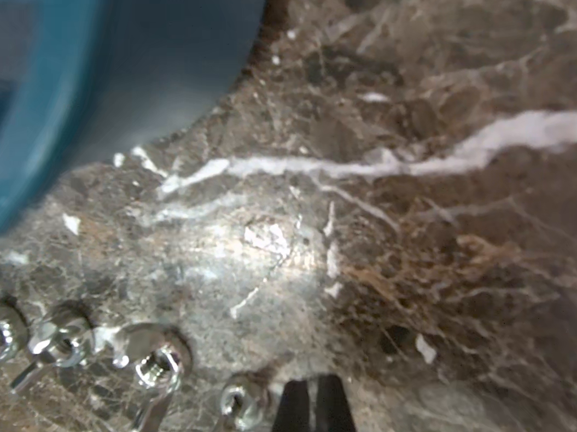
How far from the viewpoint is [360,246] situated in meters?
0.101

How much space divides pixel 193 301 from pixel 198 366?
0.023 metres

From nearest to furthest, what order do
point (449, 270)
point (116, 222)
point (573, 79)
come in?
point (573, 79)
point (449, 270)
point (116, 222)

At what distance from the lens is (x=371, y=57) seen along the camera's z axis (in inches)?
3.38

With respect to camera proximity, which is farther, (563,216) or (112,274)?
(112,274)

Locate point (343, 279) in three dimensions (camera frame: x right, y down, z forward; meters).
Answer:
(0.016, 0.017, 0.105)

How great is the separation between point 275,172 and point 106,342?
0.308 feet

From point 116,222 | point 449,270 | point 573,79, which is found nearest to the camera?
point 573,79

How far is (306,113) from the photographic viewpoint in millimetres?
95

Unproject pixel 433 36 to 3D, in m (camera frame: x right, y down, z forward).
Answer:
(0.033, -0.038, 0.081)

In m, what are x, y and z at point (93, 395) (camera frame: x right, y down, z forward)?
(-0.077, 0.066, 0.154)

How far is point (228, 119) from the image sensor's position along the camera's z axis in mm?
102

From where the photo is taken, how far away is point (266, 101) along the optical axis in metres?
0.097

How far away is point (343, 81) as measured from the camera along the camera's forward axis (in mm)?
90

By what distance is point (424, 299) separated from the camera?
0.327 ft

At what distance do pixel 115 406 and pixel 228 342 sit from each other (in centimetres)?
6.3

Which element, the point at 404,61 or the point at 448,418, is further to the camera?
the point at 448,418

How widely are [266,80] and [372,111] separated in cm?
2.9

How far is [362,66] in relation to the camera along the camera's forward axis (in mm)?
87

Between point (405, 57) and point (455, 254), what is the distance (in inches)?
1.88

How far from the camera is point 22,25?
0.109m

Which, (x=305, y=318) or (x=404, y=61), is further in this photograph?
(x=305, y=318)

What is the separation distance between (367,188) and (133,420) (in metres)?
0.127
